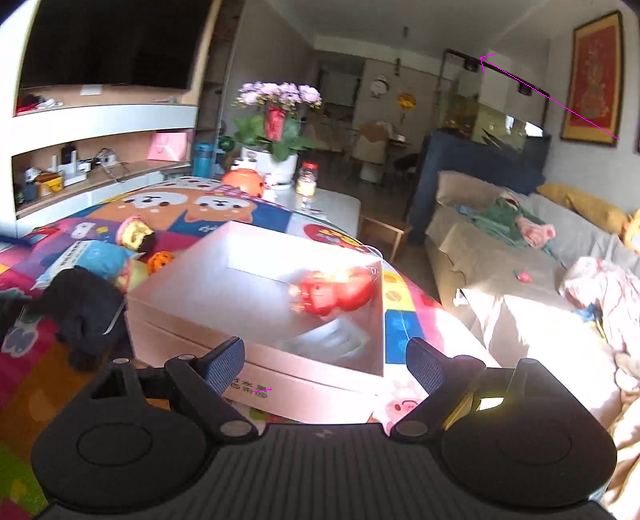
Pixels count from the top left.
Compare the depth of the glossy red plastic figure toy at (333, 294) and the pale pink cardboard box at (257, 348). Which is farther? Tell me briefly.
The glossy red plastic figure toy, by depth.
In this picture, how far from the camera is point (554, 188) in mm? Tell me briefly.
Point (554, 188) sits about 1402 mm away.
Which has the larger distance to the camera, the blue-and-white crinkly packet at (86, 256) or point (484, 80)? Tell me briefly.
That's point (484, 80).
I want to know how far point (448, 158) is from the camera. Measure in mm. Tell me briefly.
About 1876 mm from the camera.
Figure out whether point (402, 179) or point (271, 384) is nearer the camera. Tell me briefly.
Looks like point (271, 384).
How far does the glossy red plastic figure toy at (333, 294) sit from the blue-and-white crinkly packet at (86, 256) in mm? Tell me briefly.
My estimate is 283 mm.
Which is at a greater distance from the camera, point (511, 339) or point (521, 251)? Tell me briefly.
Point (521, 251), it's more distant.
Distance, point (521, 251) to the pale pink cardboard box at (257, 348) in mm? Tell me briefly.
Close to 1295 mm.
